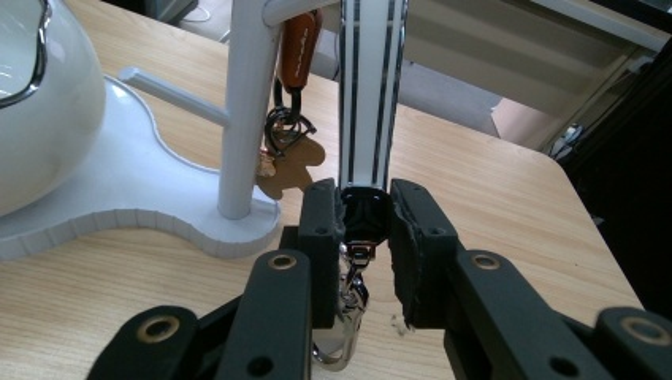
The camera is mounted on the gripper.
depth of the spot at (538,91)
Measure in cm. Leave out the unit.
Answer:
147.1
What's the distance from my viewpoint to the spot at (631,214), in cm? Leave out the unit.
Answer:
99.9
What depth would a depth sensor at the camera report for the spot at (636,217), in cm? Leave out the unit.
Answer:
98.4
Distance from camera to the spot at (625,106): does it exceed 200 centimeters? (yes/no)
Answer:
No.
What's the depth to the spot at (240,271), in cm? Leave out the unit.
Answer:
20.0
What distance separates the spot at (395,76) from the camera, in cm? Leave out the unit.
Answer:
9.0
